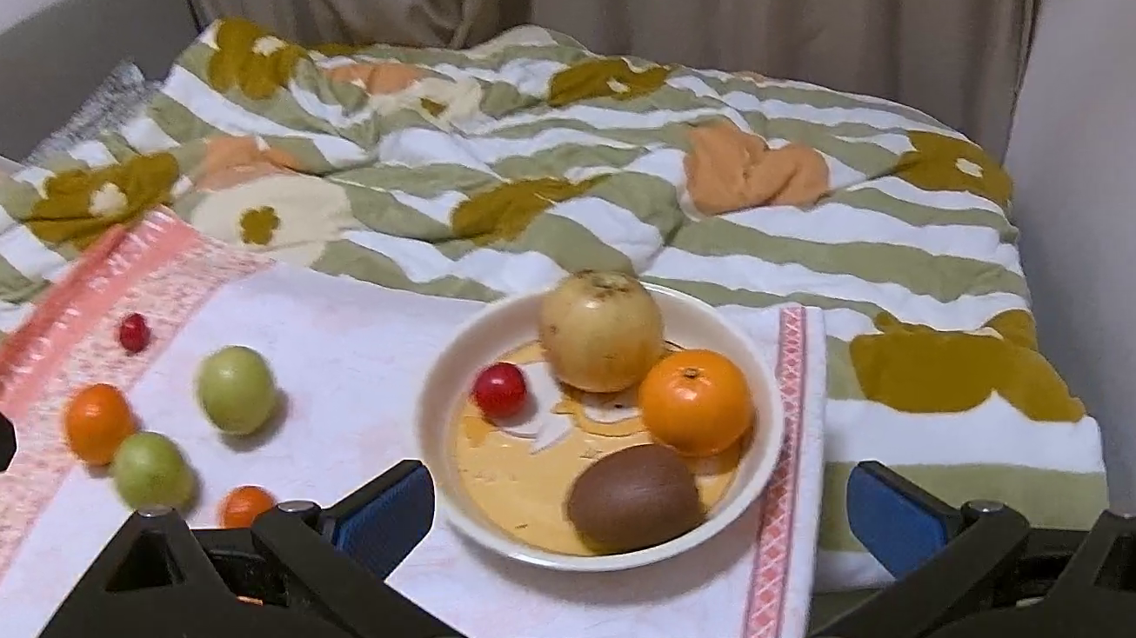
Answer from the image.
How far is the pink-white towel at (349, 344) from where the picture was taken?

That's 0.419 meters.

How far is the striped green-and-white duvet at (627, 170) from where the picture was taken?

That's 0.867 meters.

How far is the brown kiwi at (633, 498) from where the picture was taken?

That's 0.286 meters.

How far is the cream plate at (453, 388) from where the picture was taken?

That's 0.368 meters.

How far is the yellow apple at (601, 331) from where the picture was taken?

That's 0.350 meters.

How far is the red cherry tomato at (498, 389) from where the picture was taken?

That's 0.355 meters.

